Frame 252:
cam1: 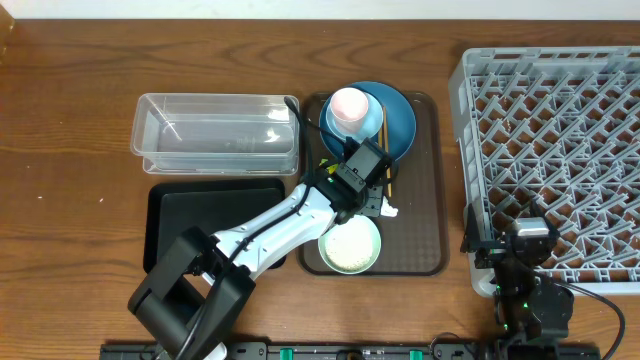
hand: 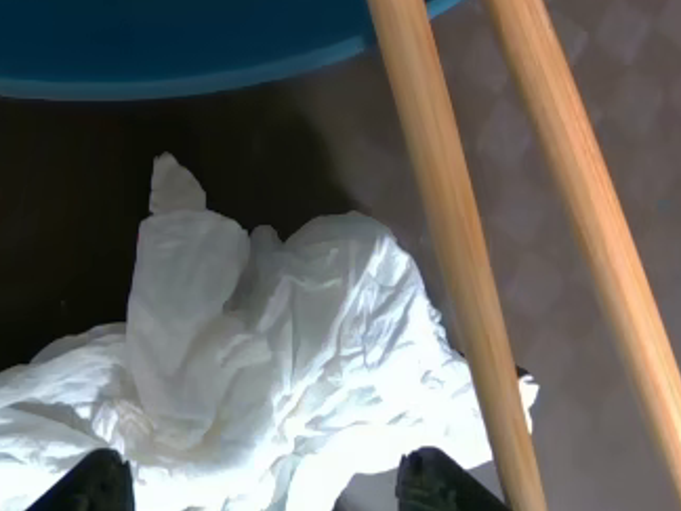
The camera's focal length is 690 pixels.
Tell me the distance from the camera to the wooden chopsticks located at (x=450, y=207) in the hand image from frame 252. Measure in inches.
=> 3.3 inches.
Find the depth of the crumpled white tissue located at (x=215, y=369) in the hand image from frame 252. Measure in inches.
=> 4.3 inches.
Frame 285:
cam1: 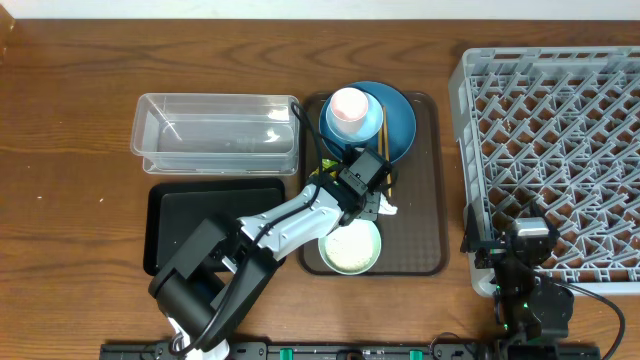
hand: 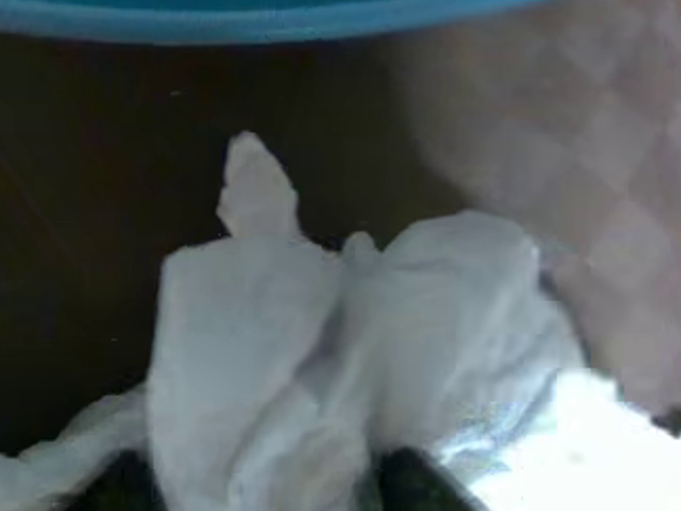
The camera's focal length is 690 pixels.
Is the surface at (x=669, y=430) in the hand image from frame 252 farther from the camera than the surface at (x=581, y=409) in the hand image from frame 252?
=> No.
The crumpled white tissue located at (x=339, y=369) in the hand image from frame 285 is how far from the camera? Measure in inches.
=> 3.6 inches.
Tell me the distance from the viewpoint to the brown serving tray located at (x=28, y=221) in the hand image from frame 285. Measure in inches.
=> 3.6 inches.
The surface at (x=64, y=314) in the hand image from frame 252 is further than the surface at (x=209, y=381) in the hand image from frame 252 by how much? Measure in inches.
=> 0.9 inches.
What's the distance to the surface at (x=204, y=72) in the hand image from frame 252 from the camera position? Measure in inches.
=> 3.5 inches.
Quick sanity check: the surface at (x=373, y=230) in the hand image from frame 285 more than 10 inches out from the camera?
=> No.
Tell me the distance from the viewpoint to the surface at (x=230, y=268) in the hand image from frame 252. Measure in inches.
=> 4.5 inches.
